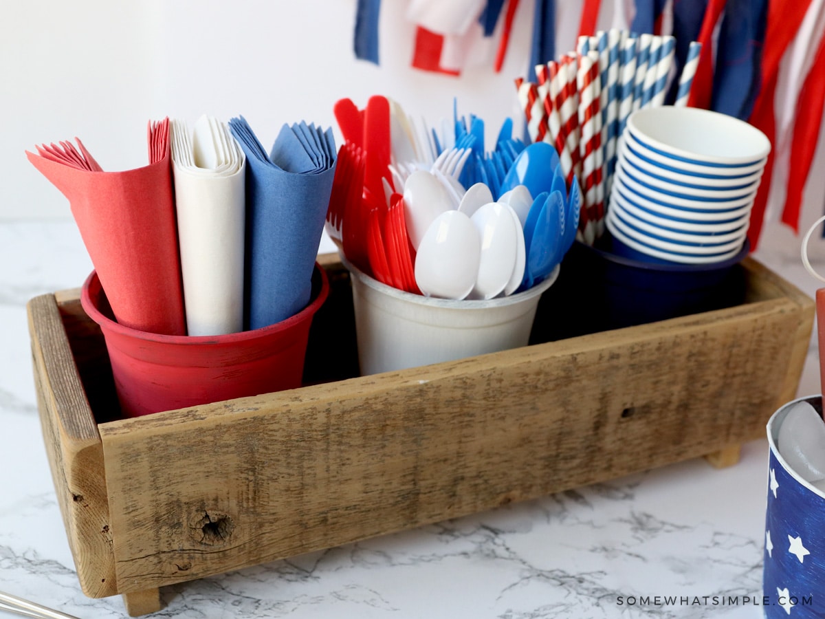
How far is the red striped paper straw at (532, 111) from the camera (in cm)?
59.4
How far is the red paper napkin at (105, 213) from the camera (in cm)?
41.9
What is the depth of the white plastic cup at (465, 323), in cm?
51.0
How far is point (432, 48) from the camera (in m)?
0.810
